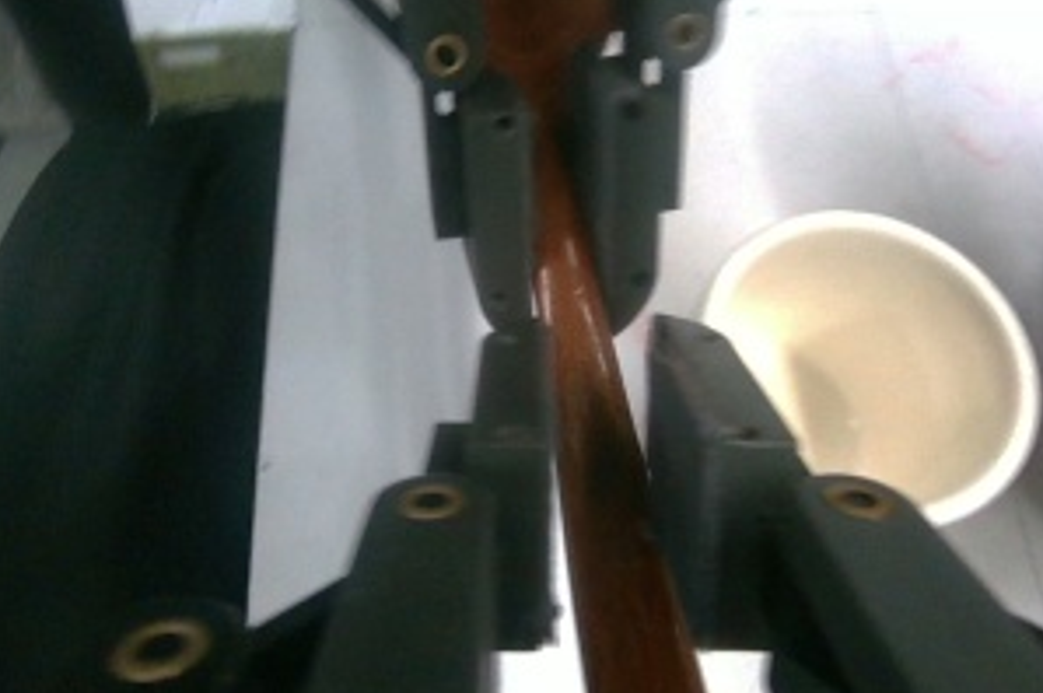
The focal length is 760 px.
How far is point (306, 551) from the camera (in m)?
0.190
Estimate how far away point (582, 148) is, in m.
0.124
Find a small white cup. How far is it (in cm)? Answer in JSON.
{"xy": [873, 330], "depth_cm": 17.5}
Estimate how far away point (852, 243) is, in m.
0.155
